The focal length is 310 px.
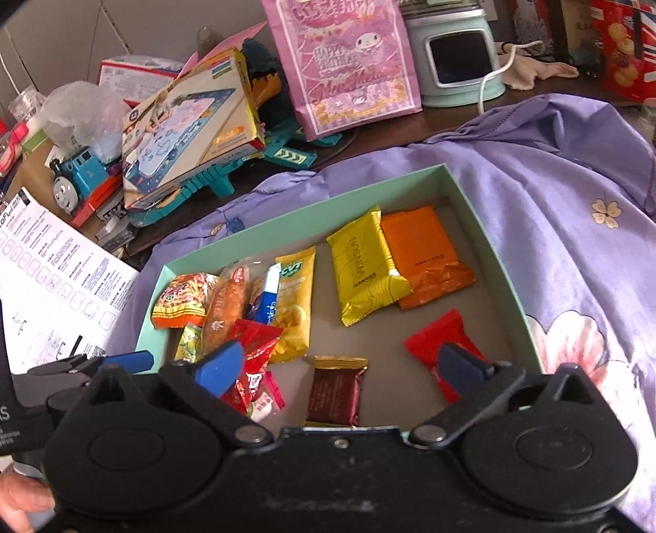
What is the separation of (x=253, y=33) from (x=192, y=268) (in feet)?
1.74

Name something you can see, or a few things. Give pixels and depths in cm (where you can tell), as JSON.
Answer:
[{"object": "dark brown packet", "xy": [336, 391], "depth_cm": 23.8}, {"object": "yellow packet", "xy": [364, 272], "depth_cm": 27.7}, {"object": "pink bag", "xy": [344, 61], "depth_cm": 38.0}, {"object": "printed sheet", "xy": [53, 279]}, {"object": "orange packet", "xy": [426, 254], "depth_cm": 26.9}, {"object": "red packet", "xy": [252, 349], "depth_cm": 26.1}]

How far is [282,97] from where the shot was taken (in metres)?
0.54

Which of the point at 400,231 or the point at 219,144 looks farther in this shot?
the point at 219,144

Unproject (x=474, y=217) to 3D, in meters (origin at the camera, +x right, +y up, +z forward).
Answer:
(0.113, 0.045, 0.237)

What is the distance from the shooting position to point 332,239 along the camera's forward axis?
0.34m

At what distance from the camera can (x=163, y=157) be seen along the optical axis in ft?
1.56

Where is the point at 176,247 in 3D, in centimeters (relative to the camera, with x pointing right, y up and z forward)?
(-29.0, 4.2, 48.7)

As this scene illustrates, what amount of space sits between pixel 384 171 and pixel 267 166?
0.796ft

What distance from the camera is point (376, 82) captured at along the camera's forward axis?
43.0cm

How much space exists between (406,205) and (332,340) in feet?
0.54

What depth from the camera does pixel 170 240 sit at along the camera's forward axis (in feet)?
1.74

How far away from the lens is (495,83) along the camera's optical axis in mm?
416

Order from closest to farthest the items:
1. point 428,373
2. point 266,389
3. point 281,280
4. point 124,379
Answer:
point 124,379, point 428,373, point 266,389, point 281,280

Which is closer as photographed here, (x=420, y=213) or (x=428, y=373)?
(x=428, y=373)

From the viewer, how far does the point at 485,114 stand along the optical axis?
0.38m

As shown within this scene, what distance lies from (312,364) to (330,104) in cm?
38.9

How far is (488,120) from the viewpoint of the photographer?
37.1 centimetres
